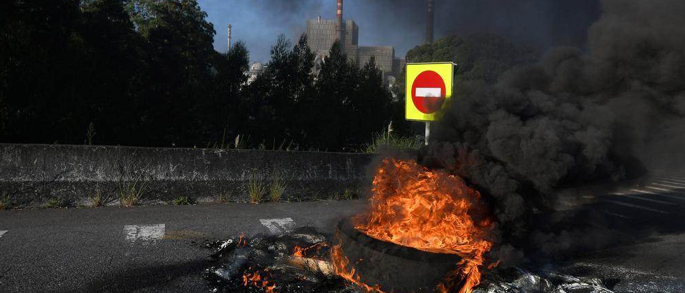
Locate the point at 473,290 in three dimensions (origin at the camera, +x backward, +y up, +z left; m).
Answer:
(-4.17, -1.05, -0.96)

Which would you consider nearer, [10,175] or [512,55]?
[512,55]

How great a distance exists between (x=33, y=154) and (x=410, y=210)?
5.26 meters

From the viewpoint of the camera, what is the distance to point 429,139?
16.3ft

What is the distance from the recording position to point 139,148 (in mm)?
7851

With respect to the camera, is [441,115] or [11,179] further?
[11,179]

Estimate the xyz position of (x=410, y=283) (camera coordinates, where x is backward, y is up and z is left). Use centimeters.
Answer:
(-402, -96, -48)

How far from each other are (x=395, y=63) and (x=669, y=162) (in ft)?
234

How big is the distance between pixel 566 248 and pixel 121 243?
13.9 ft

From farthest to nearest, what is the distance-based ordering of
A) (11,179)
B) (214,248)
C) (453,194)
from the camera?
(11,179) > (214,248) > (453,194)

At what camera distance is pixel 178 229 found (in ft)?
20.8

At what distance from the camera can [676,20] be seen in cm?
412

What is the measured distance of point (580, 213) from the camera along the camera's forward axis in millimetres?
5950

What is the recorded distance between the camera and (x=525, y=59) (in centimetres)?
468

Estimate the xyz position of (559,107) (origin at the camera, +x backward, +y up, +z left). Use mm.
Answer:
(-4620, 320, -1781)

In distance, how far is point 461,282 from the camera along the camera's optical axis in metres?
4.11

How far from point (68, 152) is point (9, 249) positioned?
235 cm

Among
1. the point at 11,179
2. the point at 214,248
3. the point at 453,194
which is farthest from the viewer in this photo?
the point at 11,179

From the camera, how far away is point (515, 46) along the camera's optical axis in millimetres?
4609

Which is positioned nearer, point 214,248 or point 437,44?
point 214,248

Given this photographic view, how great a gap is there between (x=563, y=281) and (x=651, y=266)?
1.52 meters

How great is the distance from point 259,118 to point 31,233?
21.0 feet

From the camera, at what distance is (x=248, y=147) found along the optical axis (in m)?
11.7
